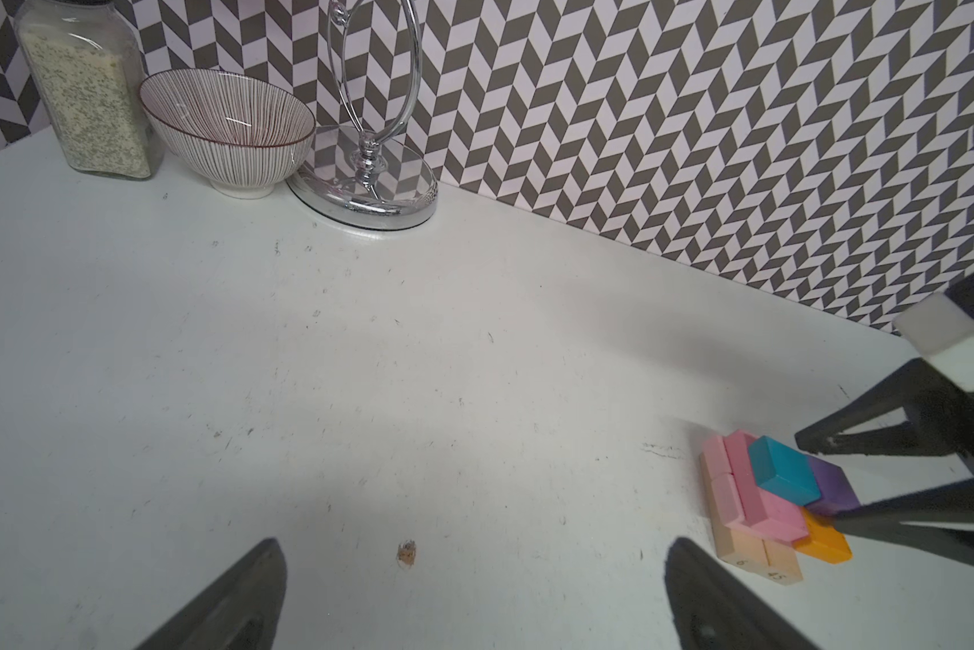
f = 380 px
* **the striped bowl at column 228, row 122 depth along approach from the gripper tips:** 0.318 metres
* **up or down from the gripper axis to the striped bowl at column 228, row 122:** up
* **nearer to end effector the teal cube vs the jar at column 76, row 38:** the teal cube
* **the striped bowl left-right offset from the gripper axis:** 0.203 metres to the left
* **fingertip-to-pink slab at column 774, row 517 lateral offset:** 0.186 metres to the right
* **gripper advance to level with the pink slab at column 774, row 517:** 0.097 metres
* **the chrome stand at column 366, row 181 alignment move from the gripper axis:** 0.088 metres to the left / 0.048 metres up
